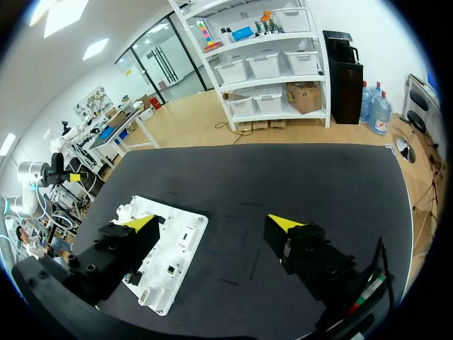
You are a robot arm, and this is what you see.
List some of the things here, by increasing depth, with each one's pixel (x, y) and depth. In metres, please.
white plastic panel: [165, 268], 0.247 m
white storage bin: [301, 63], 0.841 m
white storage bin: [264, 64], 1.013 m
white metal shelf: [287, 76], 1.016 m
cardboard box: [305, 97], 1.080 m
white storage bin: [233, 71], 1.202 m
white storage bin: [268, 99], 1.302 m
white metal shelf: [289, 112], 1.317 m
cardboard box: [274, 123], 1.444 m
white storage bin: [243, 107], 1.490 m
cardboard box: [121, 117], 1.543 m
cardboard box: [257, 125], 1.544 m
cardboard box: [145, 99], 3.277 m

